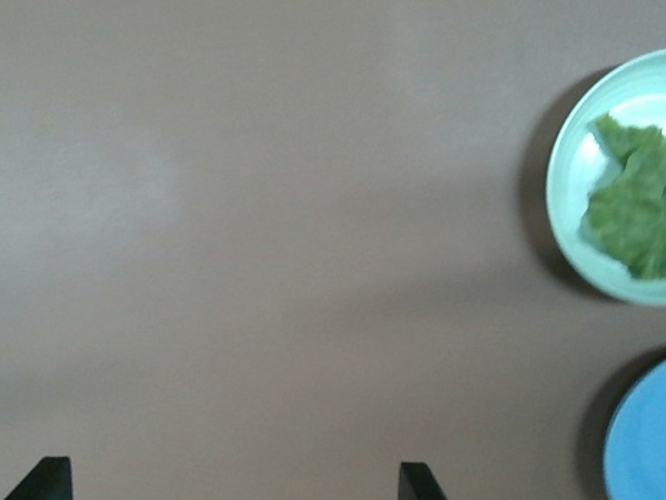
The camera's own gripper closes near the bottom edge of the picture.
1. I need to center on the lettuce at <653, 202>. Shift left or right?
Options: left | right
right
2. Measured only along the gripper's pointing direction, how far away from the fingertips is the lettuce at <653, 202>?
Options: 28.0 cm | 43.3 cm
28.0 cm
